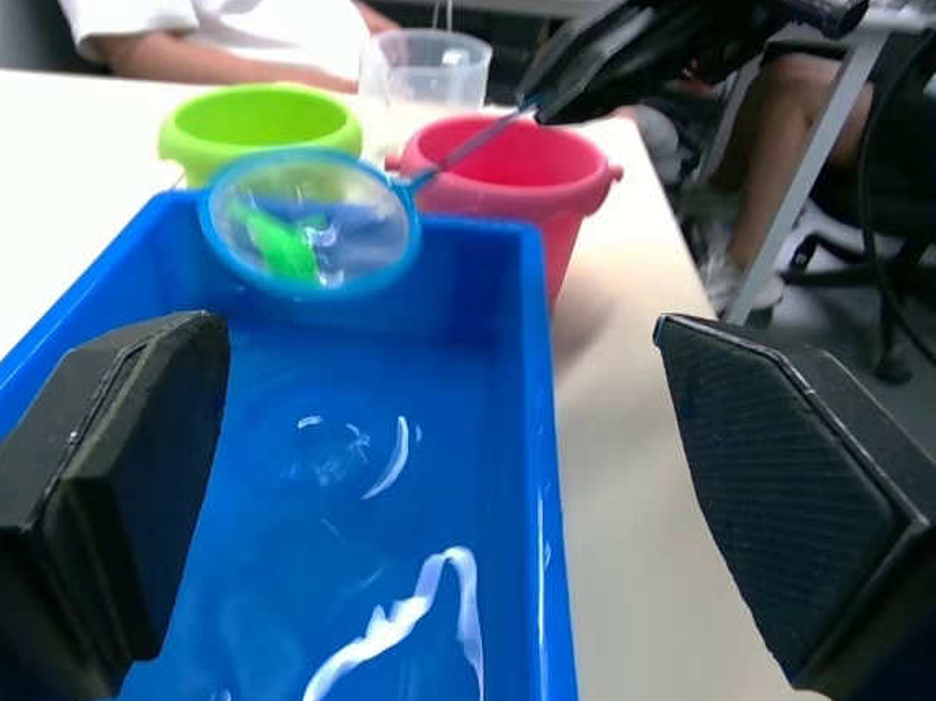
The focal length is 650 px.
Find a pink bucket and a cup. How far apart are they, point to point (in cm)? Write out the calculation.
Pink bucket: at (518, 162), depth ≈ 33.4 cm
Cup: at (227, 123), depth ≈ 38.5 cm
Gap in the image plane ≈ 17.1 cm
Depth gap = 38.5 - 33.4 = 5.1 cm
Total distance = sqrt(gap in the image plane^2 + depth gap^2) = sqrt(17.1^2 + 5.1^2) = 17.8 cm
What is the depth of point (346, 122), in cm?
33.4
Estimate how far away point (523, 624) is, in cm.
15.5
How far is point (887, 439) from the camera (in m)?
0.061
